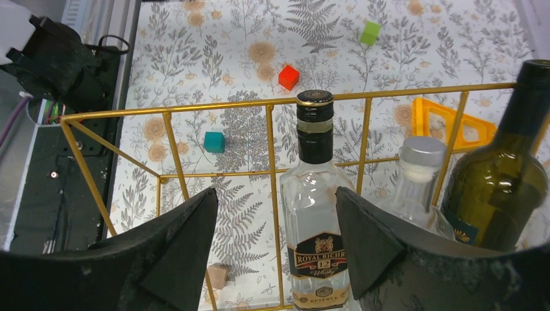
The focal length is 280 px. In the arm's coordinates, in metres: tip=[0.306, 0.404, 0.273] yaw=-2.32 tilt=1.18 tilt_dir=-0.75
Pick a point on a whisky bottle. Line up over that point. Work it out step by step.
Whisky bottle: pixel (318, 227)
Spot straight below the gripper: (276, 227)
Offset right in the picture ≈ 0.036 m
Offset up in the picture ≈ -0.010 m
Picture right, in the arm's axes = (cos(yaw), sin(yaw)) = (cos(-2.32), sin(-2.32)) = (-0.681, -0.732)
Picture up, in the arm's axes = (-sin(yaw), cos(yaw)) = (0.732, -0.681)
Move = offset right * picture right + offset up * picture up = 0.036 * (-0.681, -0.732) + (-0.010) * (0.732, -0.681) = (-0.032, -0.020) m
Goal = tip + move = (0.306, 0.404) + (-0.032, -0.020) = (0.274, 0.384) m
Length of the move = sqrt((-0.032)^2 + (-0.020)^2) = 0.038 m
Lined up before moving (within 0.02 m)? 0.038 >= 0.02, so no
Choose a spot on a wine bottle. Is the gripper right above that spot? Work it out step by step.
Wine bottle: pixel (506, 181)
Spot straight below the gripper: (276, 227)
Offset right in the picture ≈ 0.201 m
Offset up in the picture ≈ 0.027 m
Picture right, in the arm's axes = (cos(yaw), sin(yaw)) = (cos(-2.32), sin(-2.32)) = (-0.681, -0.732)
Picture up, in the arm's axes = (-sin(yaw), cos(yaw)) = (0.732, -0.681)
Move = offset right * picture right + offset up * picture up = 0.201 * (-0.681, -0.732) + 0.027 * (0.732, -0.681) = (-0.117, -0.166) m
Goal = tip + move = (0.306, 0.404) + (-0.117, -0.166) = (0.189, 0.238) m
Length of the move = sqrt((-0.117)^2 + (-0.166)^2) = 0.203 m
Lined up (within 0.02 m)? 0.203 >= 0.02, so no
